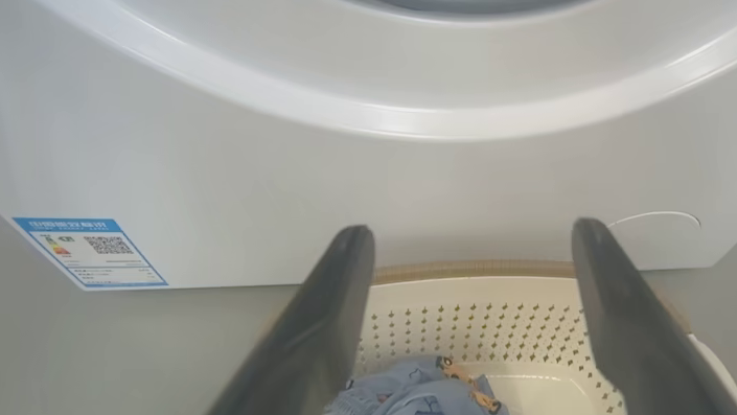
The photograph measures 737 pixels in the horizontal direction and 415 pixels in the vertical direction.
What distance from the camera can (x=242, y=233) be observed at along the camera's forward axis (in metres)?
0.418

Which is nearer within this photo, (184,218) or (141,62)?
(141,62)

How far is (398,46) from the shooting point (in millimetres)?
290

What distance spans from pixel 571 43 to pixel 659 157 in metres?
0.119

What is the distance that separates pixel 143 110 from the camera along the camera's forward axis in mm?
314

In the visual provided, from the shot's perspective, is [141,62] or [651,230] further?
[651,230]

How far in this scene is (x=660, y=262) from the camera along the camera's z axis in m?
0.459

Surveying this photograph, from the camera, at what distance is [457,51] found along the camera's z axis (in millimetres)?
290

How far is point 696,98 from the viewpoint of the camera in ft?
0.926

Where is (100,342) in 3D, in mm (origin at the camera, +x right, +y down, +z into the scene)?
(-225, 116, 502)

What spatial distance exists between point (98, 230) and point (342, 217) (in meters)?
0.175

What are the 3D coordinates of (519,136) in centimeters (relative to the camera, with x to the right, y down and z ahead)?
(9.6, -4.5, 31.6)

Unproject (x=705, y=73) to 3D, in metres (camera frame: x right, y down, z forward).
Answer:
(0.200, -0.080, 0.266)

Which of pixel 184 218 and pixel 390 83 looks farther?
pixel 184 218

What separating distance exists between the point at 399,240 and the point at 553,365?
180 mm

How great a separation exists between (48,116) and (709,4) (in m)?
0.378

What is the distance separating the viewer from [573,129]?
308 mm

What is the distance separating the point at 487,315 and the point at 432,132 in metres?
0.165

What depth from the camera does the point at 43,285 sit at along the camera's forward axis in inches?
21.13

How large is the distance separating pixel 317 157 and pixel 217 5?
10.6 centimetres

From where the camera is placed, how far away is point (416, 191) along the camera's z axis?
36.8 centimetres
